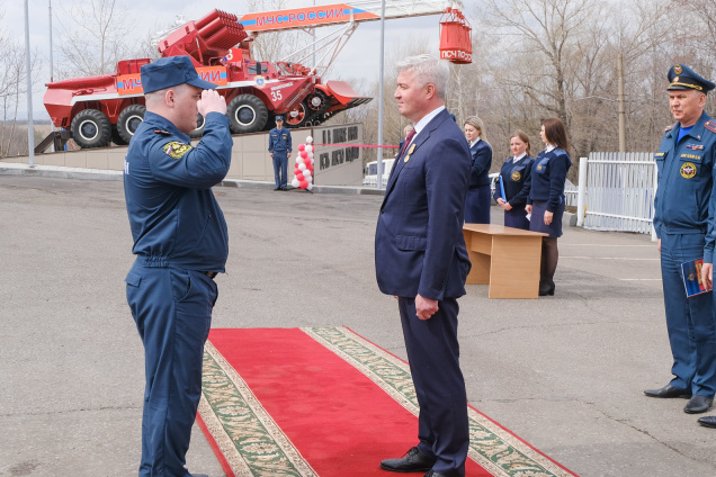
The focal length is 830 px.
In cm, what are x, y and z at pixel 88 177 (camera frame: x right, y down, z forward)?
(-690, -157, 2134)

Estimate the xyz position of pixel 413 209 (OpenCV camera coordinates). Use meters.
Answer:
(0.24, -0.12, 3.52)

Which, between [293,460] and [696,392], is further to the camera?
[696,392]

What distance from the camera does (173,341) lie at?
332cm

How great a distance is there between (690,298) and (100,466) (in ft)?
11.2

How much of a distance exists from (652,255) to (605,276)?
9.32 feet

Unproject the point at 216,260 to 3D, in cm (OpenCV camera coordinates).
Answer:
(-58, 9, 343)

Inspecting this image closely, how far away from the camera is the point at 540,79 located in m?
44.9

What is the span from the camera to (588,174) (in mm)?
17466

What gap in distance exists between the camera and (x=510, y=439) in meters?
4.27

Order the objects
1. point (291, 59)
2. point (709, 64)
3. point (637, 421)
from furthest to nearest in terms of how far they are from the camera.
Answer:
point (709, 64) > point (291, 59) > point (637, 421)

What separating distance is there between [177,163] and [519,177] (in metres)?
5.93

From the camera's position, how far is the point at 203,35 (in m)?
24.6

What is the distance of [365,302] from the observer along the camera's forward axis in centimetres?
811

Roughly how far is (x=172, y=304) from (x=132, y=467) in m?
1.00

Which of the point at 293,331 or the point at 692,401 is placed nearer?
the point at 692,401

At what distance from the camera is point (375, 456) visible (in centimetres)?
399

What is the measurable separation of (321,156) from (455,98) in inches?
1225

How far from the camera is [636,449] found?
4.16m

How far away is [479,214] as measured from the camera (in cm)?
915

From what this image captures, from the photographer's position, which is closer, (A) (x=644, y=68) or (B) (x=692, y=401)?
(B) (x=692, y=401)

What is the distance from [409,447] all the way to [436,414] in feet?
2.14

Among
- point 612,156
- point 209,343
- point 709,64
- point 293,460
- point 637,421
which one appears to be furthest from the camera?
point 709,64
